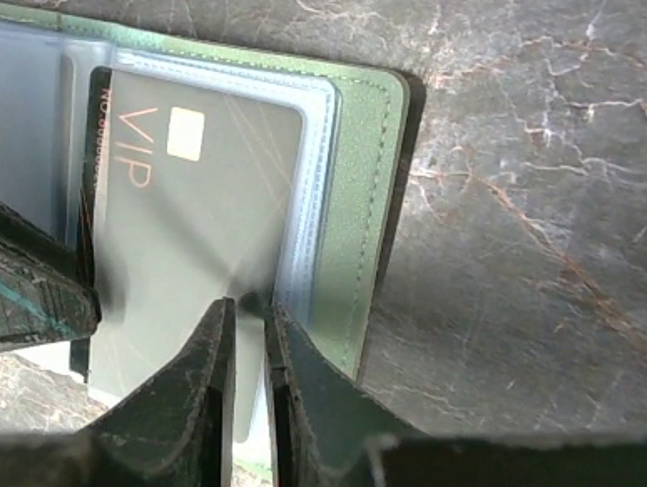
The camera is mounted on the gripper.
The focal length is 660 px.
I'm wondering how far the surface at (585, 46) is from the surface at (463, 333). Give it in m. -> 0.059 metres
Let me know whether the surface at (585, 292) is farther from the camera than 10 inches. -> No
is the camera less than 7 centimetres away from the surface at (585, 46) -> No
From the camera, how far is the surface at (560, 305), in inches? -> 5.1 inches
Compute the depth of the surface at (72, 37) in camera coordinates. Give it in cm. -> 16.6 centimetres
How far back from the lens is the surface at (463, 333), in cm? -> 13.8 centimetres
